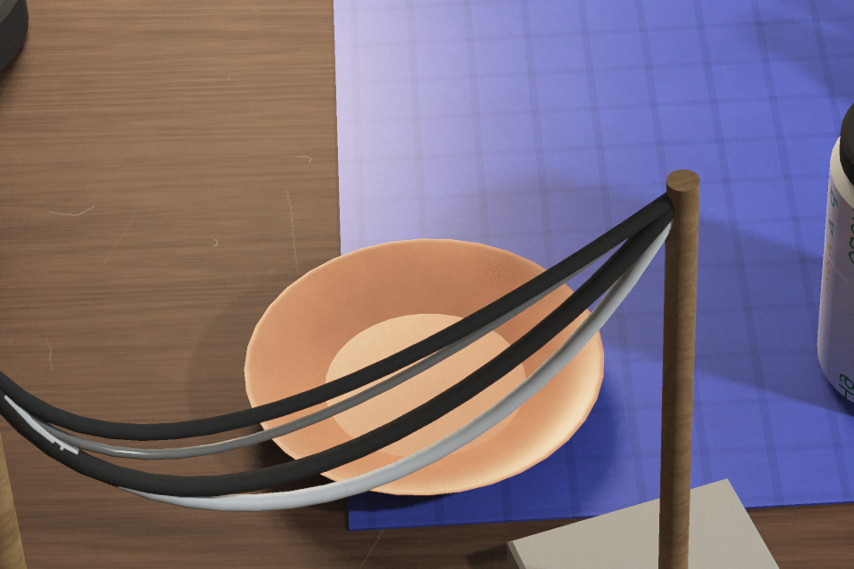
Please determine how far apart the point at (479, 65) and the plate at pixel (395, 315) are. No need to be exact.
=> 0.2 m
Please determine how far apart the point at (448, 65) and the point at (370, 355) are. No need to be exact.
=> 0.2 m
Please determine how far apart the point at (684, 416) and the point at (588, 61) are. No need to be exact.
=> 0.4 m
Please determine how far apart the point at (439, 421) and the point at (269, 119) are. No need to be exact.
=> 0.2 m
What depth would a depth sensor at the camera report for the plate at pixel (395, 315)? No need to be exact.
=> 1.4 m
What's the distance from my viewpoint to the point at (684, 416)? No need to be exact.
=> 1.2 m
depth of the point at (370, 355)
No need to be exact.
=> 1.4 m
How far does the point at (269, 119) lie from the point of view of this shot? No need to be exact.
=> 1.5 m
